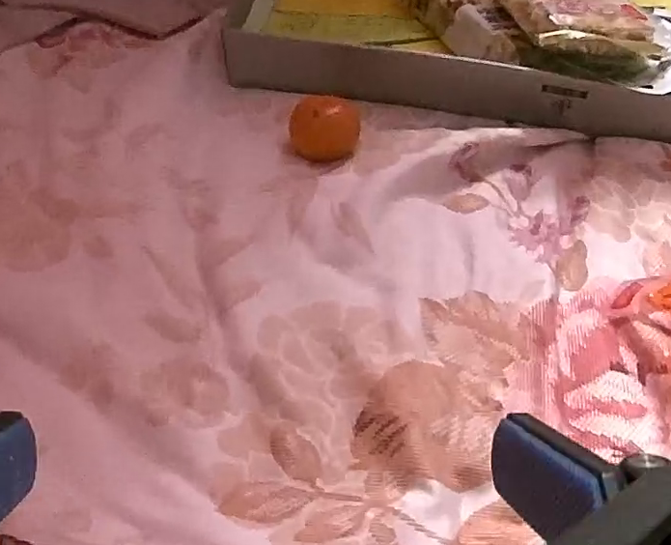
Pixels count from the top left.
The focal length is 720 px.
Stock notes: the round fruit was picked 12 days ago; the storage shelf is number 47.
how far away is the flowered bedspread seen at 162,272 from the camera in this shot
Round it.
Approximately 28 centimeters.
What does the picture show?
A small round orange fruit sits on pink flowered fabric near a grey box holding some packets, with the gripper's blue-tipped jaws at the lower edges.
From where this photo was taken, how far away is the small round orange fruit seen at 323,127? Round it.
33 centimeters, roughly.
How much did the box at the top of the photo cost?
Can't tell from the photo
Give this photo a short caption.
Orange fruit on floral fabric
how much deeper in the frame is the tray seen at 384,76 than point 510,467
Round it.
23 centimeters farther.
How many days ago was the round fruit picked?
12 days ago
